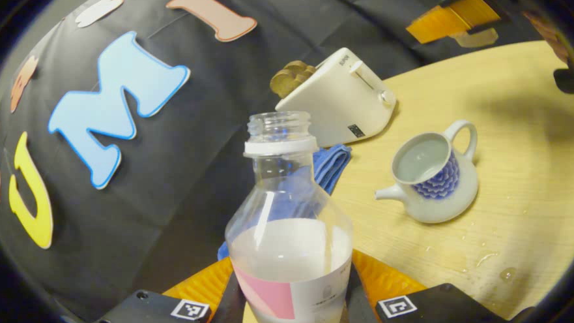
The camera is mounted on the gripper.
Compare the depth of the pale teapot seen at <435, 173> and point <274, 293>; which is closer to the camera? Reply in plain English. -> Point <274, 293> is in front.
Point <274, 293> and the pale teapot seen at <435, 173>: distance? Reply in plain English. -> Roughly 13.3 cm.
What's the 3D distance point <296, 225> to point <345, 39>? Reply in plain English. -> That's roughly 58.6 cm.
Would point <283, 293> be more than 4 cm from the camera in this shot? Yes or no? -> Yes.
In this picture, how far from the camera is point <122, 144>? Reply in plain English. -> I'd say 35.1 cm.
